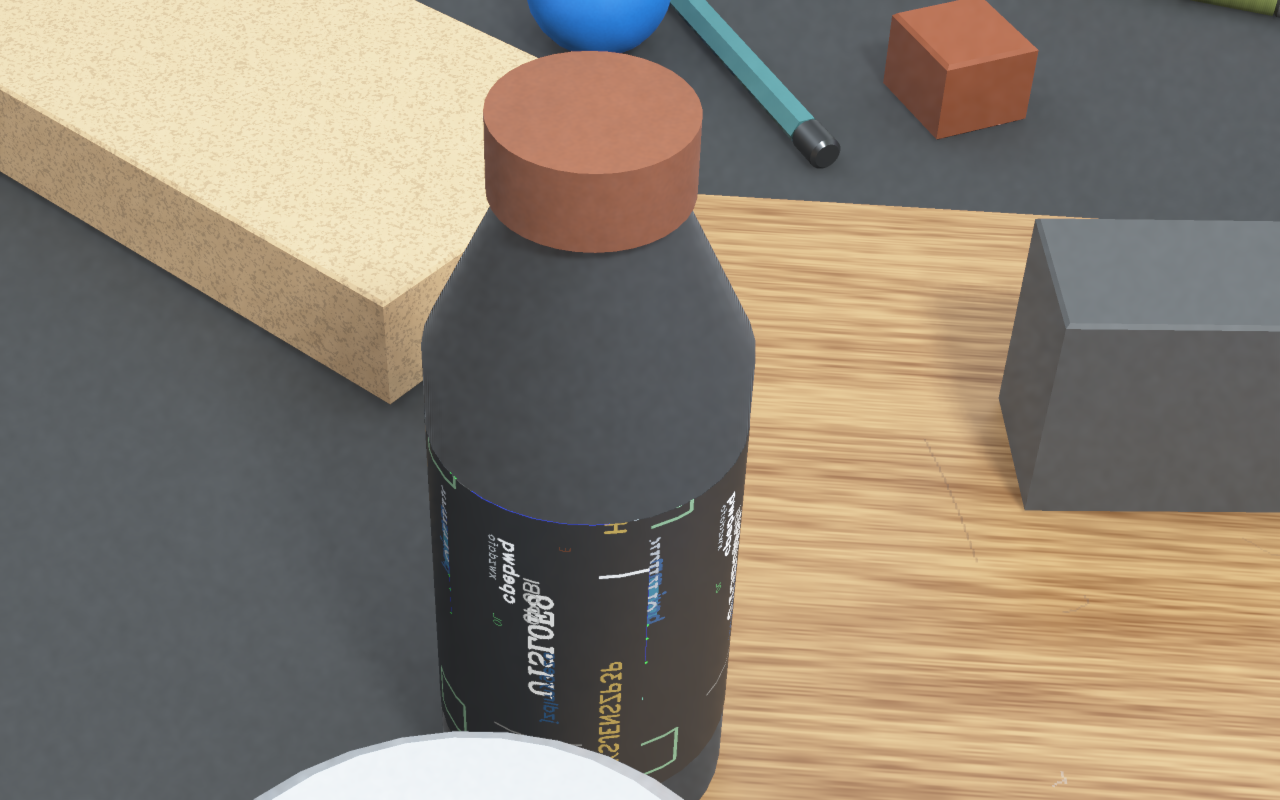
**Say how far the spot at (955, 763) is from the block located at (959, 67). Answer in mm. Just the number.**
205

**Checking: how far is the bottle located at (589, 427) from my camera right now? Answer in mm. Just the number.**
277

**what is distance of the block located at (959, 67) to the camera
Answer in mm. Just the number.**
497

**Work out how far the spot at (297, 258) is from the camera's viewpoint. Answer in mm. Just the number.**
418

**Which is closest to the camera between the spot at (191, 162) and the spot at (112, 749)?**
spot at (112, 749)

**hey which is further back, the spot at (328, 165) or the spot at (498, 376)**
spot at (328, 165)

